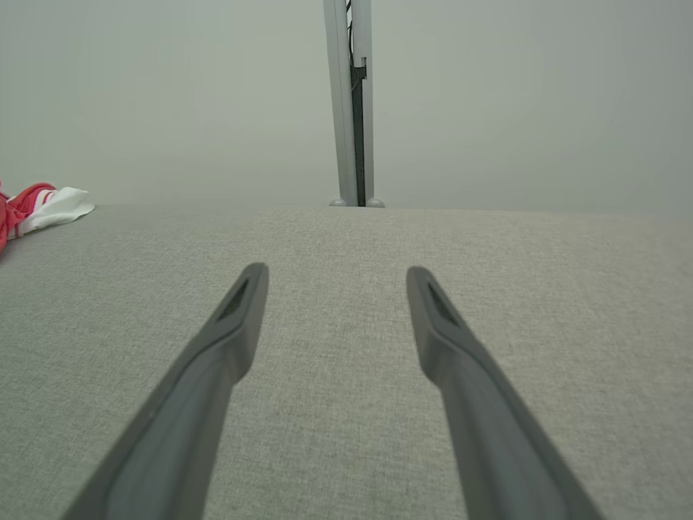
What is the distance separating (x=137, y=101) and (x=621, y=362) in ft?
2.824

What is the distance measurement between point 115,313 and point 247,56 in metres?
0.537

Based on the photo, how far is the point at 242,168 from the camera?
734 mm

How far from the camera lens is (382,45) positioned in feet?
1.895

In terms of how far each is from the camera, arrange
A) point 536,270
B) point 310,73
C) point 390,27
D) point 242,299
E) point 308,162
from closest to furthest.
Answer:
point 242,299 < point 536,270 < point 390,27 < point 310,73 < point 308,162

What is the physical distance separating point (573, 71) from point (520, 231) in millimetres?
383

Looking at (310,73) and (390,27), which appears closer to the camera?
(390,27)

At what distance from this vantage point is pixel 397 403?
7.52 inches

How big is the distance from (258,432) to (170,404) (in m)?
0.135

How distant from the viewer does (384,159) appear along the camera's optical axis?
67.8cm

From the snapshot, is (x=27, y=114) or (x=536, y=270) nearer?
(x=536, y=270)

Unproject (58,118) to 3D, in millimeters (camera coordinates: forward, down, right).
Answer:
(752, -318, -646)

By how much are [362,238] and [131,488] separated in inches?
11.93

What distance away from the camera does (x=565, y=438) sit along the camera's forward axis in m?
0.170

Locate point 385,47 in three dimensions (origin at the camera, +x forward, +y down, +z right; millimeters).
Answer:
(578, -354, 65)

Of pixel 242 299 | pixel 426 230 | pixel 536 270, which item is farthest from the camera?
pixel 426 230

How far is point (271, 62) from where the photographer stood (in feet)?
2.024

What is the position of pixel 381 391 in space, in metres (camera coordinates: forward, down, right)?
(0.197, 0.073, 0.019)

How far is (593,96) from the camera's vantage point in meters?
0.556

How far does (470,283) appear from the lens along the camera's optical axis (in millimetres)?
272

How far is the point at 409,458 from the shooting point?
168mm

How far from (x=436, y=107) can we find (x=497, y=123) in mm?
108
